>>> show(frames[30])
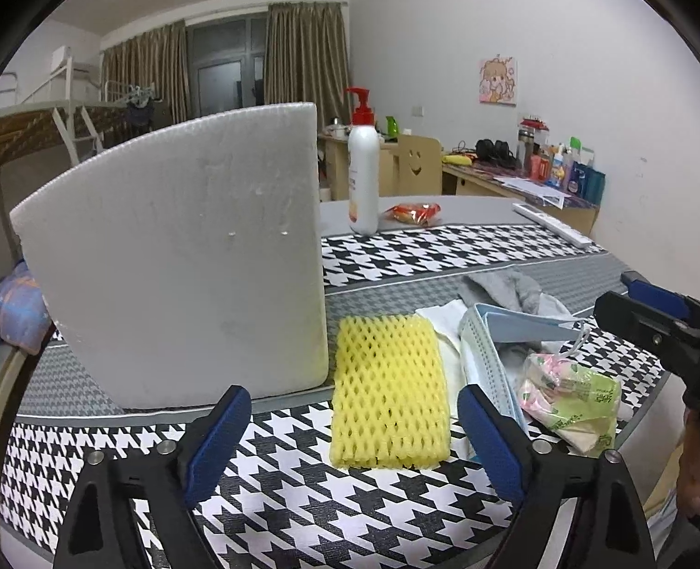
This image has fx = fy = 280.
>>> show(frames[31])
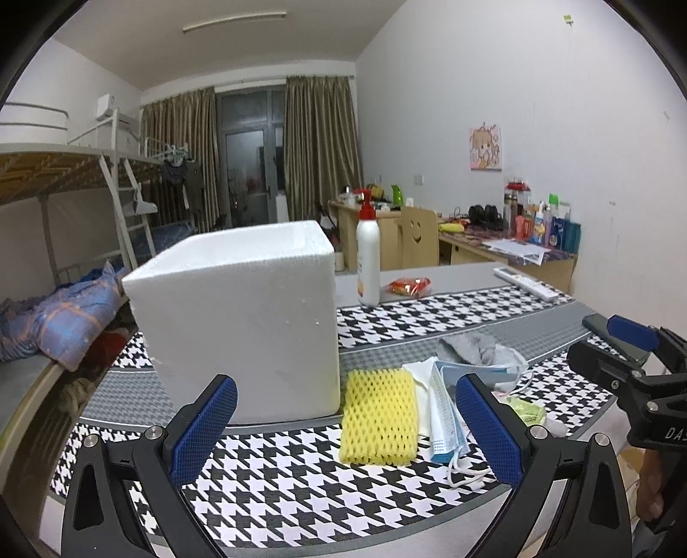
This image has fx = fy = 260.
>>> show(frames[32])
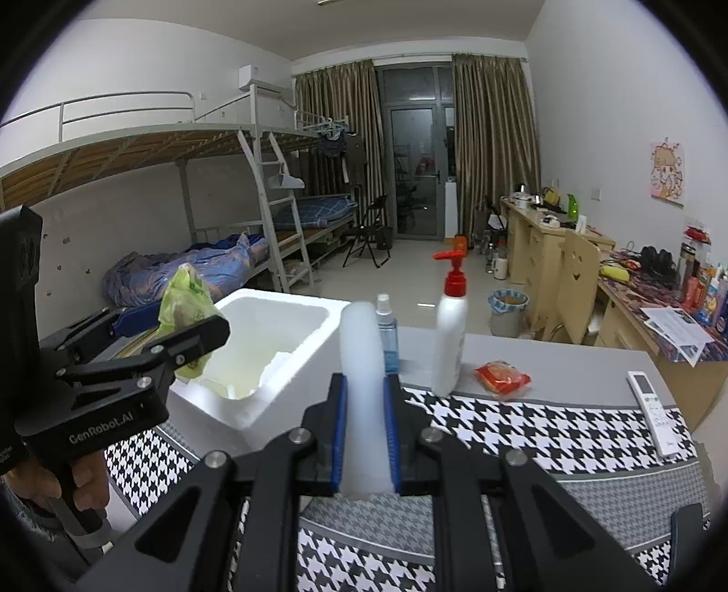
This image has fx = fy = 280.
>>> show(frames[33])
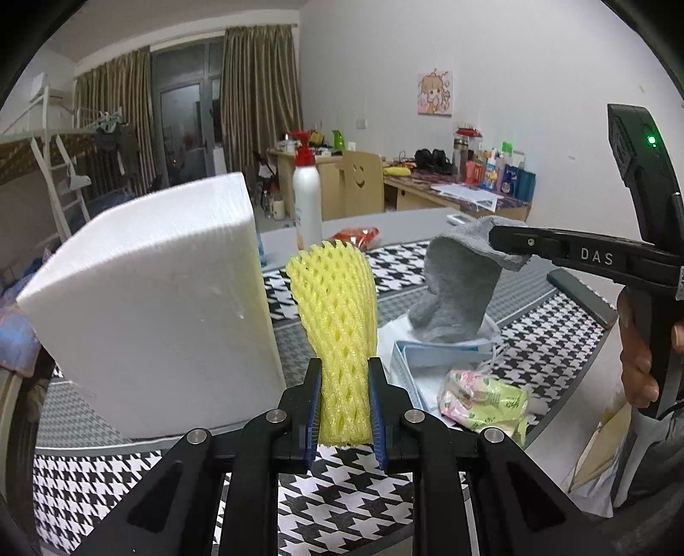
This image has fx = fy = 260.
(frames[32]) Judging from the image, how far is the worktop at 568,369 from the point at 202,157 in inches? 121.7 inches
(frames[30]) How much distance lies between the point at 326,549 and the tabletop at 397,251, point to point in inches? 12.1 inches
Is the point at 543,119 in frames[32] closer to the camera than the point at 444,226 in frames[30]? no
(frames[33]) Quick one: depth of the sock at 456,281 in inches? 8.2 inches
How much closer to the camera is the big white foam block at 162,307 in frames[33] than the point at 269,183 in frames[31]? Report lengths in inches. 135.8 inches
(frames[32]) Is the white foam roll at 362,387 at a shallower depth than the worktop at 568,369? yes
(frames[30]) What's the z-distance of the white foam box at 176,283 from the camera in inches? 4.4 inches
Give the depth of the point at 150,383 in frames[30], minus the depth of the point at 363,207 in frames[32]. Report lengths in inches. -142.0 inches
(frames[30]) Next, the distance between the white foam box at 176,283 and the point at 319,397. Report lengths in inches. 4.4 inches
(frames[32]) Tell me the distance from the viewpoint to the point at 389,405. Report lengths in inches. 3.9 inches
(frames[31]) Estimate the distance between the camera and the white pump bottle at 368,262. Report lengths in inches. 17.0 inches
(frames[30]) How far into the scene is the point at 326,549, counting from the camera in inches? 3.5 inches
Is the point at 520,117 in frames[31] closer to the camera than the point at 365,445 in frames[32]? no
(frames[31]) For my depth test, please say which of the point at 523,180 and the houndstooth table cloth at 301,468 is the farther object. the point at 523,180
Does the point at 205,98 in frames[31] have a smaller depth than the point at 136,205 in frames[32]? no
